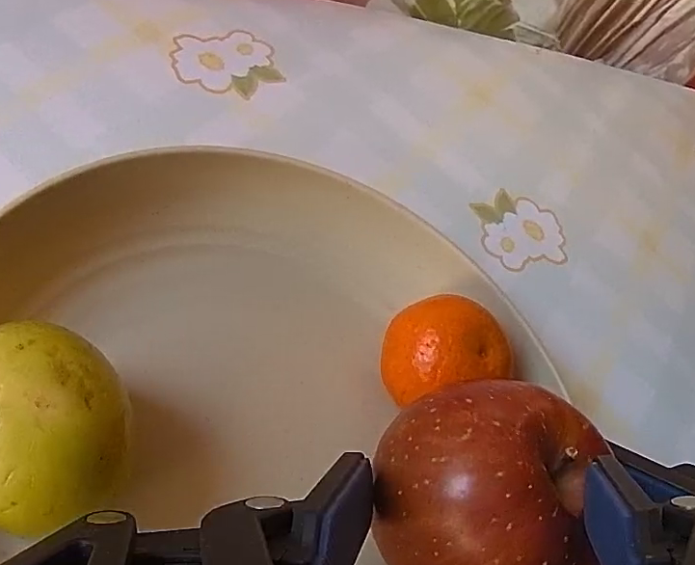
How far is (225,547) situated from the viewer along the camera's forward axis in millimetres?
92

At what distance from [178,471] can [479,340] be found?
0.293 ft

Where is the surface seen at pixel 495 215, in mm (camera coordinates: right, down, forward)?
(59, -27, 285)

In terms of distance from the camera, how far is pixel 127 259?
0.648 ft

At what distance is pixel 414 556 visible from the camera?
0.147m

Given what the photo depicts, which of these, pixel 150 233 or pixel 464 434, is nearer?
pixel 464 434

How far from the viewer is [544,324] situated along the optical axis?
267mm

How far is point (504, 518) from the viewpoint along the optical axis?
13.8cm

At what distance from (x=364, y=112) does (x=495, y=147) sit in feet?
0.209

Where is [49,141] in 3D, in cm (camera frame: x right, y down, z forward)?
(-9.7, -4.5, 21.6)

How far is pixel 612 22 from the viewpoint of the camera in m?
0.493

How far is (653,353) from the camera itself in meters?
0.284

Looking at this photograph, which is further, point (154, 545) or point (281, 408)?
point (281, 408)

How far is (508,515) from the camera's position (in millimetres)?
138

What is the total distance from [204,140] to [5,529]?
0.147m

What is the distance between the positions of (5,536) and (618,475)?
0.453ft

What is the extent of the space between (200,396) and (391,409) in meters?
0.058

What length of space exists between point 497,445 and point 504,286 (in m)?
0.131

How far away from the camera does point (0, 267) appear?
167 millimetres

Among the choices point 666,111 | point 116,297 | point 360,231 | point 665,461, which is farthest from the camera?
point 666,111

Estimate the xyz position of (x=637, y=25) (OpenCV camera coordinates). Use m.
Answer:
(0.213, -0.198, 0.493)

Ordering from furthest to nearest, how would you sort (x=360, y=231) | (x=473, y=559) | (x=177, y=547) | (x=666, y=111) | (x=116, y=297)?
(x=666, y=111)
(x=360, y=231)
(x=116, y=297)
(x=473, y=559)
(x=177, y=547)

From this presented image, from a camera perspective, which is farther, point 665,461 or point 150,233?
point 665,461
